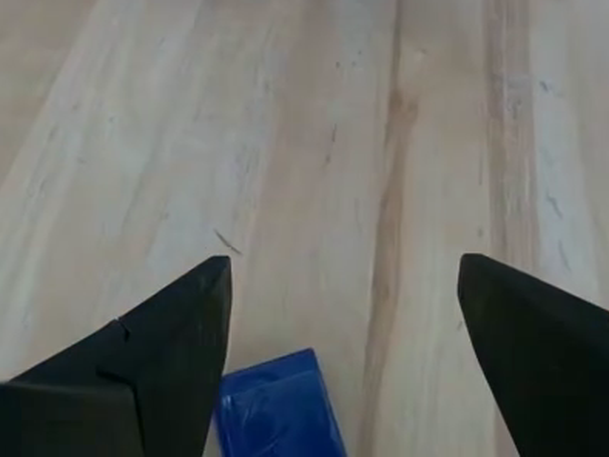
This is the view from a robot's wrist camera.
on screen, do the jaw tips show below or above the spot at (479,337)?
above
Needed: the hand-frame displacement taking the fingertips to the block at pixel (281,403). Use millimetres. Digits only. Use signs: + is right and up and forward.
-15, -54, 18
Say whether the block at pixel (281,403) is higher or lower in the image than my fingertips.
lower
